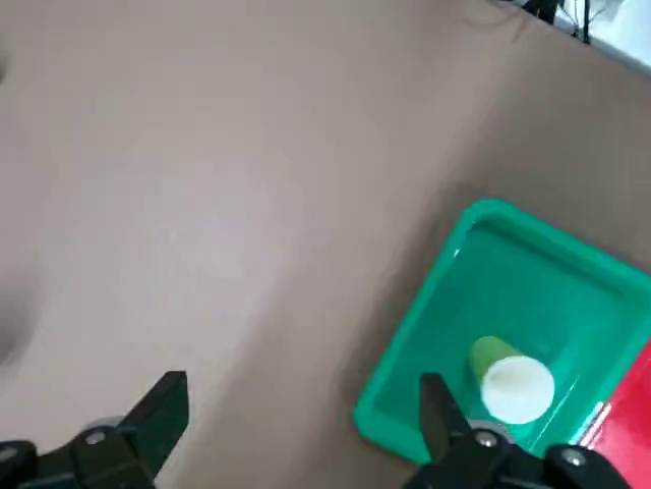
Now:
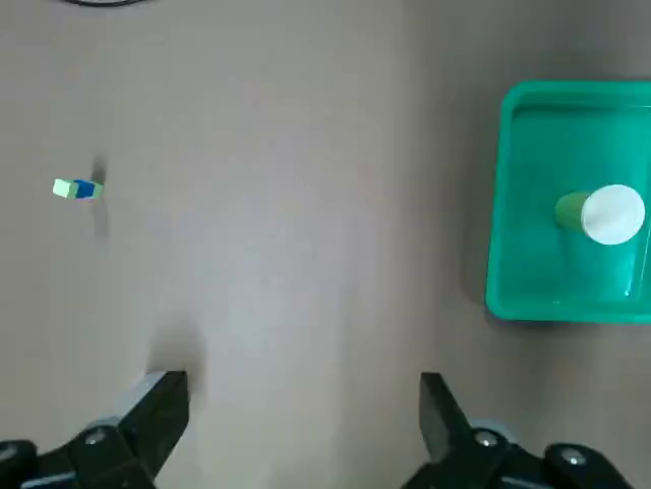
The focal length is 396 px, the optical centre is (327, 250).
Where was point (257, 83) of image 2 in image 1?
[215, 63]
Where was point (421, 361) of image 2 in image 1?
[265, 439]
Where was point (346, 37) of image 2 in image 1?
[333, 60]
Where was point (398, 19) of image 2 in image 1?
[397, 69]
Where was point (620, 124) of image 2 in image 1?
[575, 289]
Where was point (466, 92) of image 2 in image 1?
[434, 181]
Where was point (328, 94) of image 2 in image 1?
[286, 112]
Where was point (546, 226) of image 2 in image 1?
[455, 358]
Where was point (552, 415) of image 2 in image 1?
out of view
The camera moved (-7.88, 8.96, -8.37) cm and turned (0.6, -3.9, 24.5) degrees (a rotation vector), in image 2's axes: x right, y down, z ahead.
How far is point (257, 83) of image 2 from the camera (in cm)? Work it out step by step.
Same point in image 1: (215, 63)
Lens distortion: small
Without the rotation = (215, 63) rotated by (-0.6, 3.9, -24.5) degrees = (179, 128)
Shift in x = 179 - 257 = -78 px
Pixels from centre = 179 - 327 = -148 px
Depth = (focal length · move right - pixels from centre · move ahead) / shift = (396 · (-7.88) - (-148) · (-8.37)) / (-78) = (-3120.48 - 1238.76) / (-78) = -4359.24 / (-78) = 55.9 cm
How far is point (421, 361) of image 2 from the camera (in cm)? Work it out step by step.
Same point in image 1: (265, 439)
Lens distortion: small
Without the rotation = (265, 439) rotated by (-0.6, 3.9, -24.5) degrees = (376, 447)
Shift in y = 447 - 361 = 86 px
Pixels from centre = 447 - 250 = 197 px
Depth = (focal length · move down - pixels from centre · move ahead) / shift = (396 · 8.96 - 197 · (-8.37)) / 86 = (3548.16 - (-1648.89)) / 86 = 5197.05 / 86 = 60.4 cm
